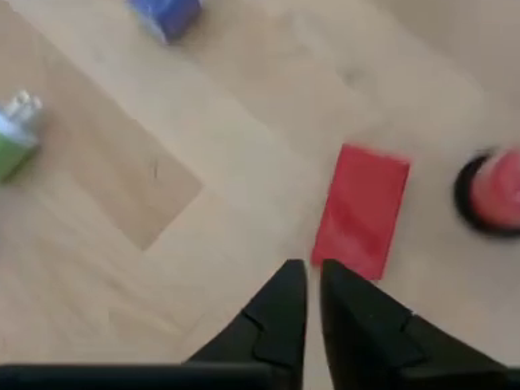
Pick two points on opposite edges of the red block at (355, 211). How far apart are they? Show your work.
Real size ≈ 3.5 cm
Opposite edges: (326, 203), (395, 222)
Size in pixels = √((395 - 326)² + (222 - 203)²) = 72 px
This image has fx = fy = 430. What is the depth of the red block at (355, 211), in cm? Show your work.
Depth = focal length · real size / size in pixels = 430 · 3.5 / 72 = 20.9 cm
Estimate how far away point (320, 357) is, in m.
0.213
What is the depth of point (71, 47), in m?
0.255
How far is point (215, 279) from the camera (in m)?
0.224
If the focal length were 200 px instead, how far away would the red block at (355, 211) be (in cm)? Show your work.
Depth = focal length · real size / size in pixels = 200 · 3.5 / 72 = 9.7 cm
